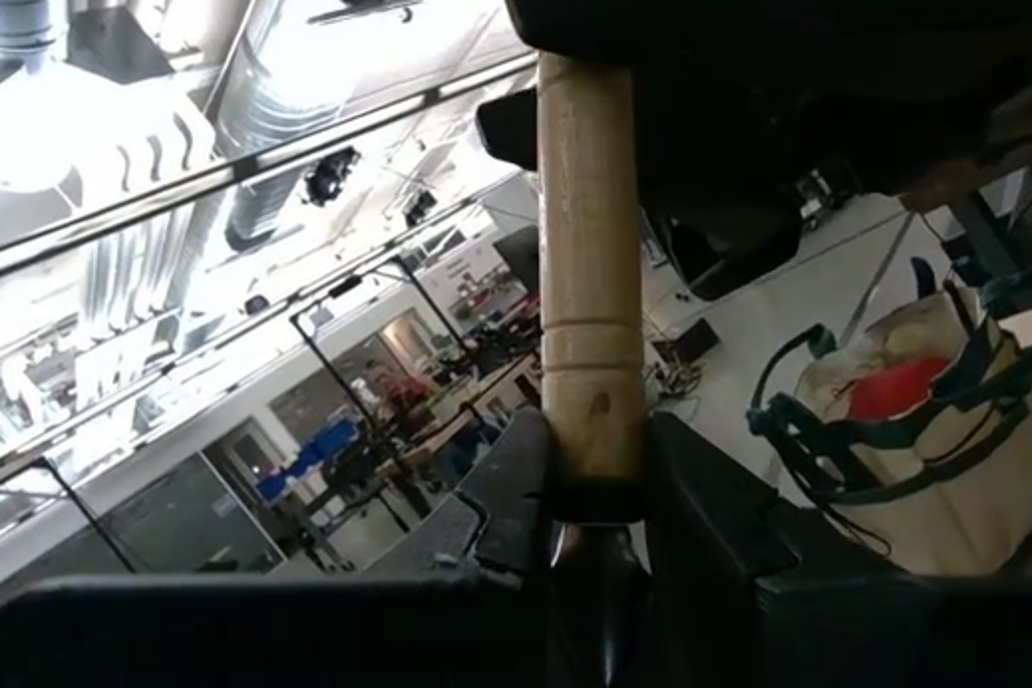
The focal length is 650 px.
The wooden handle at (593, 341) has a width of 15mm.
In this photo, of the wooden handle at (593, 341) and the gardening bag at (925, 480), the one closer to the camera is the wooden handle.
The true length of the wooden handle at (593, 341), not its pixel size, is 67mm.
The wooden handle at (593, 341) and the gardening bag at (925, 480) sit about 378mm from each other.
